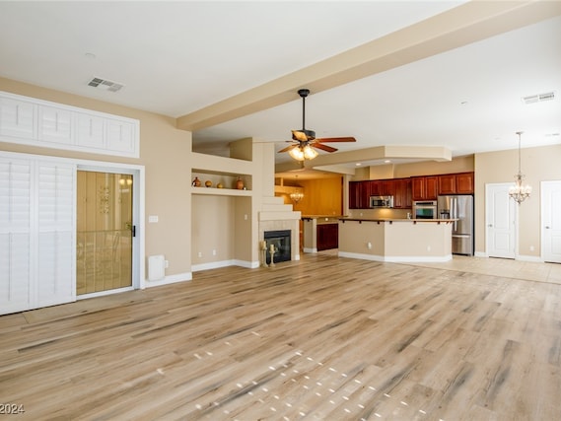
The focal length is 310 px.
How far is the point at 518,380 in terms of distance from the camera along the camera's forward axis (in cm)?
248

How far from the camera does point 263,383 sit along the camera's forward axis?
96.9 inches

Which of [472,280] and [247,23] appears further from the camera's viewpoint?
[472,280]

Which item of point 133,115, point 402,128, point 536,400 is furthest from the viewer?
point 402,128

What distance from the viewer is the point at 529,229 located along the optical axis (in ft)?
26.4

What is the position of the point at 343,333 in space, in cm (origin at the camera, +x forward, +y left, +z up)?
(341, -70, -136)

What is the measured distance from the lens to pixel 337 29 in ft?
9.45

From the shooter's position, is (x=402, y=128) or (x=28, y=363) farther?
(x=402, y=128)

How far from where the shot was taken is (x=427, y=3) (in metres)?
2.50

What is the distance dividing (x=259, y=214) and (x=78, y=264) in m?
3.73

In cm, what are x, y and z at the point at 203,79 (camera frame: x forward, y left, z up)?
(404, 100, 171)

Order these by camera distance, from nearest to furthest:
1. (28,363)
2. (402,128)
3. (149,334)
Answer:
(28,363) → (149,334) → (402,128)

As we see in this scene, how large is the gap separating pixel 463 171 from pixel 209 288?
27.3 ft

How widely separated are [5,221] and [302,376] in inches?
165

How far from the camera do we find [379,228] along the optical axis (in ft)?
26.7

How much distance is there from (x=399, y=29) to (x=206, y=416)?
3.54 metres

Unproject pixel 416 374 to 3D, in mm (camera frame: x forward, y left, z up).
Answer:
(2570, -1140, -1370)

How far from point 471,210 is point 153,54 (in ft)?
29.9

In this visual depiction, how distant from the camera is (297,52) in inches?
131

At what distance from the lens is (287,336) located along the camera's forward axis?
3331 millimetres

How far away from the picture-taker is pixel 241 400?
2.23 metres

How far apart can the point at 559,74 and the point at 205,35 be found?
167 inches

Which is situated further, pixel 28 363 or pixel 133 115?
pixel 133 115
